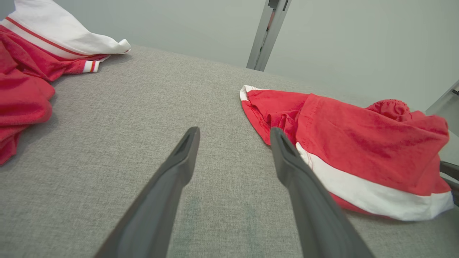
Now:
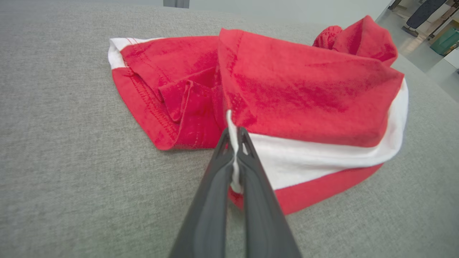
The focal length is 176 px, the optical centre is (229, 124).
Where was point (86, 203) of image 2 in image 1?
[233, 157]
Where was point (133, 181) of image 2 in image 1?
[254, 155]
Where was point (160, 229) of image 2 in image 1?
[267, 181]
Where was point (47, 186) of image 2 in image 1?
[215, 145]
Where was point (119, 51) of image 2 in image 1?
[246, 92]
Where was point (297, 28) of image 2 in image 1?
[353, 98]
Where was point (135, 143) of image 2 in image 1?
[254, 139]
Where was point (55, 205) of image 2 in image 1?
[219, 154]
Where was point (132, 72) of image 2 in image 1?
[251, 104]
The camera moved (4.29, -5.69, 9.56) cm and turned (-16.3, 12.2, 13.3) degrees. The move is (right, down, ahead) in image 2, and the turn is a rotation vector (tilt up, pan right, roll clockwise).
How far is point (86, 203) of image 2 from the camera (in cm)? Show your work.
In image 1: (233, 157)
Lens distortion: too large to triangulate
Estimated depth ≈ 9.1 cm
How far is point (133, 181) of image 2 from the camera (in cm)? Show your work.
In image 1: (254, 155)
Lens distortion: small
With the camera's turn undone = (254, 155) rotated by (16.3, -12.2, -13.3) degrees = (217, 103)
Disparity in x = 217 − 133 = 84 px
Pixels from centre = 217 − 229 = -12 px
Depth = (focal length × move right − pixels from centre × move ahead) / disparity = (176 × 4.29 − (-12) × 9.56) / 84 = (755.04 − (-114.72)) / 84 = 869.76 / 84 = 10.4 cm
